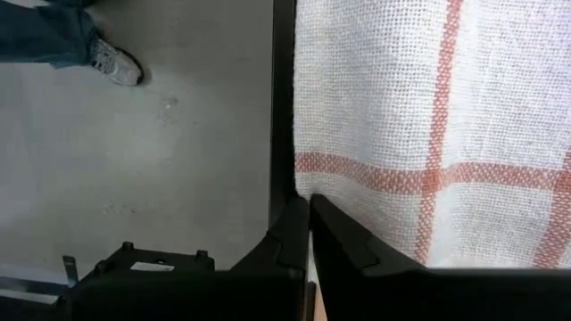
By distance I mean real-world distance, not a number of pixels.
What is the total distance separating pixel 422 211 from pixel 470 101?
0.130ft

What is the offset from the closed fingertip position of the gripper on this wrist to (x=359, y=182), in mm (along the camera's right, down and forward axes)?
(15, -11, -12)

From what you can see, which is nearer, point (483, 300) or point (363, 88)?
point (483, 300)

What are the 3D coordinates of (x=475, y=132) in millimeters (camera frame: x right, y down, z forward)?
(66, -10, 97)

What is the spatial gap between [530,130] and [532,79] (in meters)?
0.02

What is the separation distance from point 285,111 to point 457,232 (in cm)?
7.8

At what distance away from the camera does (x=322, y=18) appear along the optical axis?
8.9cm

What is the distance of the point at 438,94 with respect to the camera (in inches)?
3.46

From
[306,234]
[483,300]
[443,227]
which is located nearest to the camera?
[483,300]

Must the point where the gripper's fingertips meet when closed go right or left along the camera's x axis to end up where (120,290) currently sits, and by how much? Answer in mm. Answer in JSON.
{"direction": "left", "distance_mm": 30}

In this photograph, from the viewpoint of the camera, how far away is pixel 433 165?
0.09 metres

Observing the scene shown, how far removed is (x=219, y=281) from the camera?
3.4 centimetres

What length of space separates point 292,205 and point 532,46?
0.09 meters

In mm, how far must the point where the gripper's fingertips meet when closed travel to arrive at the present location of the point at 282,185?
15

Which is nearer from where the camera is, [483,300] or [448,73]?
[483,300]

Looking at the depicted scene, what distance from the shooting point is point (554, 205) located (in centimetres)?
9.7

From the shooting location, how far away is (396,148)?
0.296 feet

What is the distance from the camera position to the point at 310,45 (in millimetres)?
92

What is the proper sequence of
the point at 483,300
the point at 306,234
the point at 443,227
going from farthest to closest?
the point at 443,227 → the point at 306,234 → the point at 483,300

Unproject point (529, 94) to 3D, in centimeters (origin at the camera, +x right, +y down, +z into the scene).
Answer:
(7.9, -2.1, 9.1)

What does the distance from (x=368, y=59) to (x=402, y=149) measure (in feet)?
0.10

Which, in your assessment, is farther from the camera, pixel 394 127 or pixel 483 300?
pixel 394 127

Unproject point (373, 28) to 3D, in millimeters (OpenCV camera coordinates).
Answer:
(27, -39, 85)

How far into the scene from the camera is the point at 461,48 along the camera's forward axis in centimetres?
8.7

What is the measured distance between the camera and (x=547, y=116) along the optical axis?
0.09 meters
